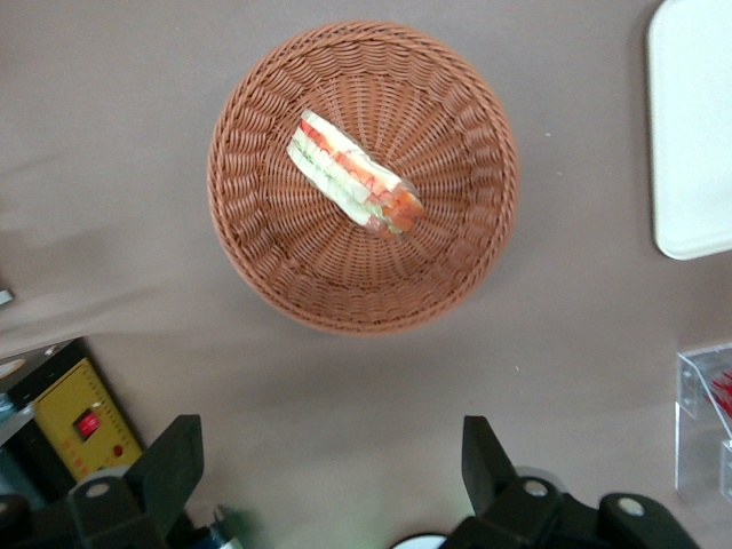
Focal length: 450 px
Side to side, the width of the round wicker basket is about 288 mm.
